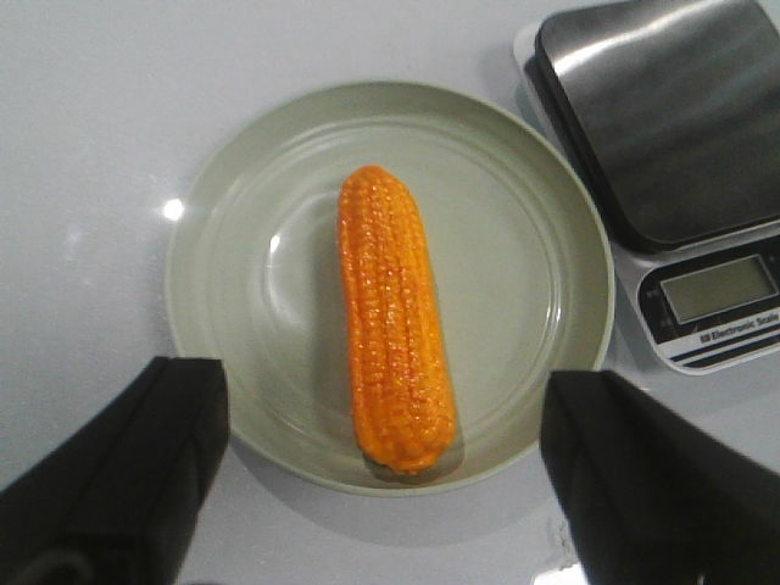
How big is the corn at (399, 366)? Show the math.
Real size ≈ 13.0 cm
Edge pixels: (384, 169), (408, 473)
Size in the image = √((408 − 384)² + (473 − 169)²) = 305 px
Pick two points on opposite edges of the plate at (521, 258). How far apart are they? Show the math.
Real size ≈ 19.3 cm
Edge pixels: (273, 110), (511, 461)
Size in the image = √((511 − 273)² + (461 − 110)²) = 424 px
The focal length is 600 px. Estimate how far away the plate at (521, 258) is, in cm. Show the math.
Distance from the camera = focal length × real size ÷ size in the image = 600 × 19.3 ÷ 424 = 27.3 cm
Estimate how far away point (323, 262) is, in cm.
28.7
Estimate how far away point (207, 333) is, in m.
0.259
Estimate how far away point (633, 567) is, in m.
0.073
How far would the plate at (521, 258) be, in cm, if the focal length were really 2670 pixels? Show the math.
Distance from the camera = focal length × real size ÷ size in the image = 2670 × 19.3 ÷ 424 = 121.5 cm
